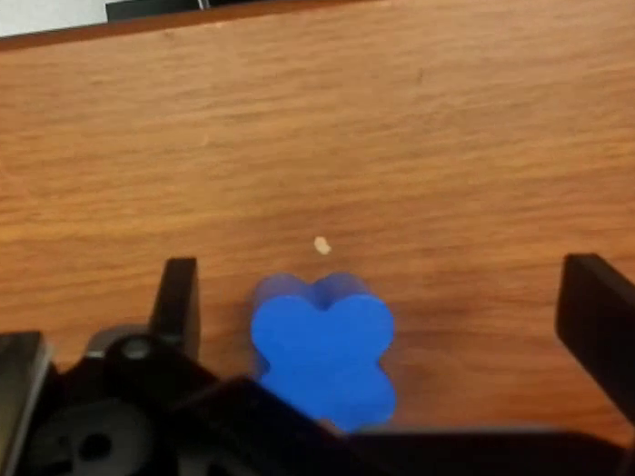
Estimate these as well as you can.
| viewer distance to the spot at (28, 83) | 0.204 metres. |
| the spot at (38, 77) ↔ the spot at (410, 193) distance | 0.124 metres. |
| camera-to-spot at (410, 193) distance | 0.216 metres. |
